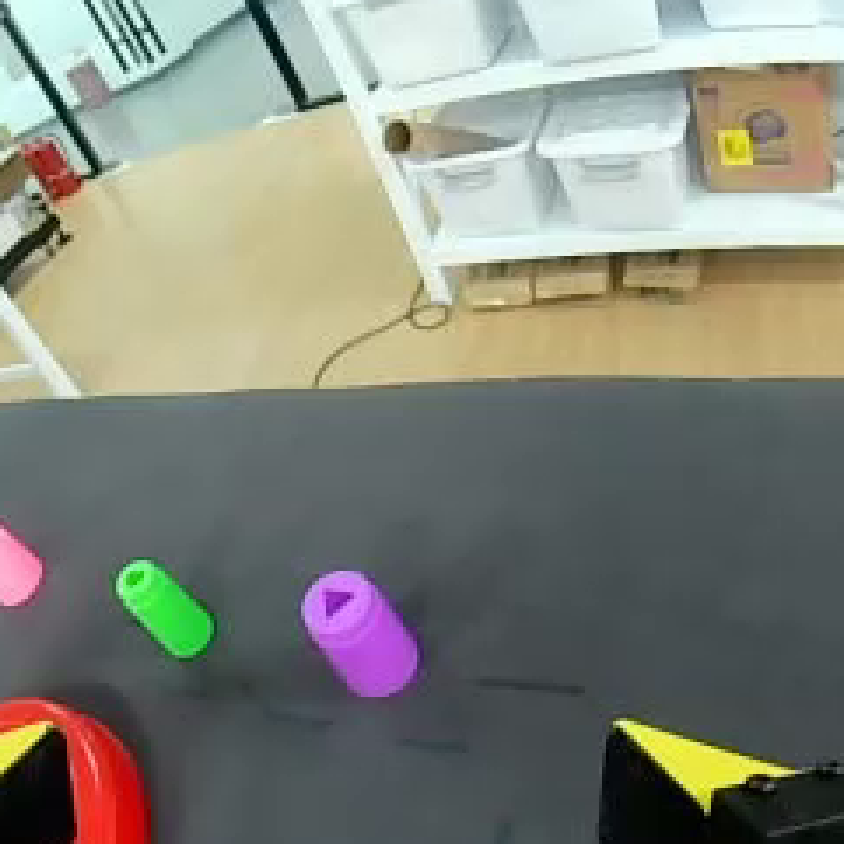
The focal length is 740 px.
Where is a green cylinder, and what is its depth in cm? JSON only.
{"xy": [148, 590], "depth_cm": 34.5}
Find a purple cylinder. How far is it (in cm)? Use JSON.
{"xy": [351, 621], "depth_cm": 28.3}
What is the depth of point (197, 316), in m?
2.228
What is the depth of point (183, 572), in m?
0.416
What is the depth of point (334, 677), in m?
0.330
